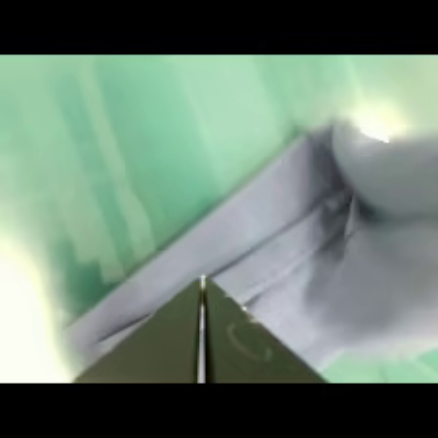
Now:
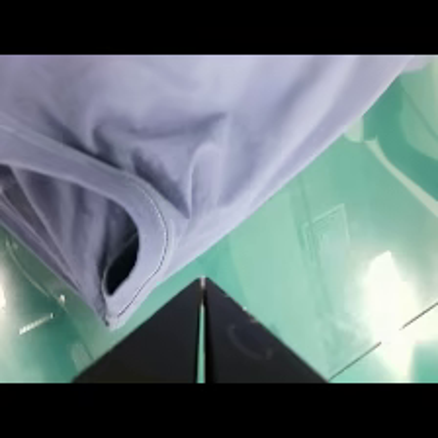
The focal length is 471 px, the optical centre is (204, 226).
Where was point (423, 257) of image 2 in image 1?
out of view
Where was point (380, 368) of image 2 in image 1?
out of view
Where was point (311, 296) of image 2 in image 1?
out of view
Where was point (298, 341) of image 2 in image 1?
out of view
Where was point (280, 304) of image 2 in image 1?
out of view
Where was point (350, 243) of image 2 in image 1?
out of view
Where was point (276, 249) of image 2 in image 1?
out of view
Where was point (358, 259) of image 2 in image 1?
out of view
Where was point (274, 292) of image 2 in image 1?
out of view
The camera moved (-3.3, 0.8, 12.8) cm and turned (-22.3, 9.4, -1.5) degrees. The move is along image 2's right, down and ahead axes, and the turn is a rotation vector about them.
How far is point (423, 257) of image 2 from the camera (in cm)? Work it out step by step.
Match in image 1: out of view, so can't triangulate
Depth ≈ 49.5 cm
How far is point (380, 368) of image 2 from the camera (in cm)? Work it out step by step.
Match in image 1: out of view, so can't triangulate
Depth ≈ 50.6 cm
